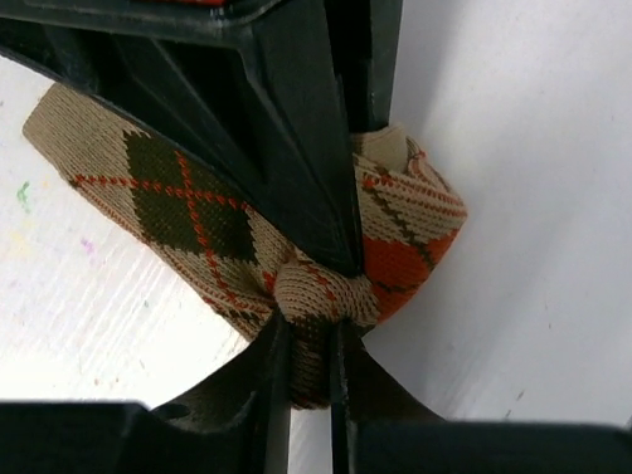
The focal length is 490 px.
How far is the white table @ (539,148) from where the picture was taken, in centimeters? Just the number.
15.6
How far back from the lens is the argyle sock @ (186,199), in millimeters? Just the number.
136
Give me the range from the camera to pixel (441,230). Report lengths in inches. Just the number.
5.4
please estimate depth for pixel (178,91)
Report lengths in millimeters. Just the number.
92
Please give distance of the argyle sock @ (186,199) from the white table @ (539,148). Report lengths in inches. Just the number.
4.3
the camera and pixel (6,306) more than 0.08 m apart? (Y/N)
Y
